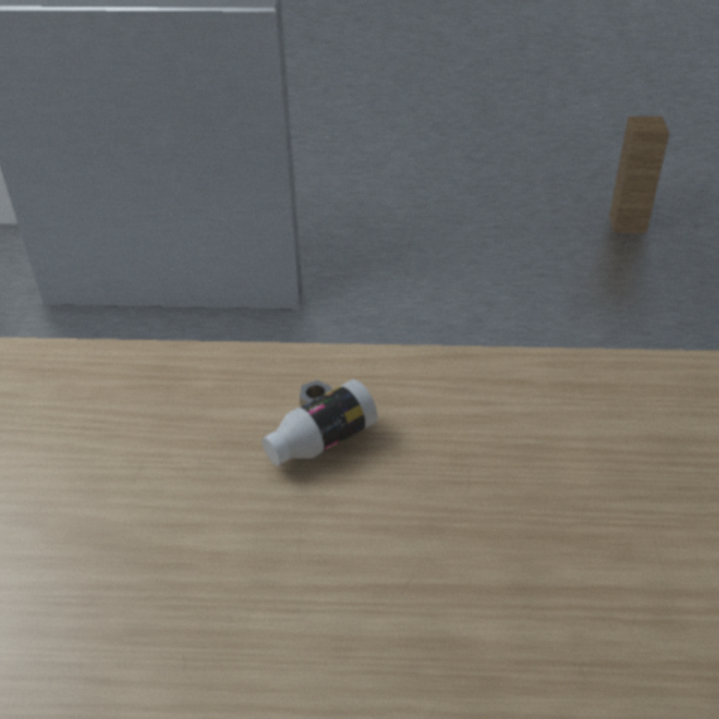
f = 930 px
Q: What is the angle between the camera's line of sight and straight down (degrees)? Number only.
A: 48
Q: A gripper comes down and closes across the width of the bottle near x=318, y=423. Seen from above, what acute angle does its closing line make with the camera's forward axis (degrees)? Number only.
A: 37
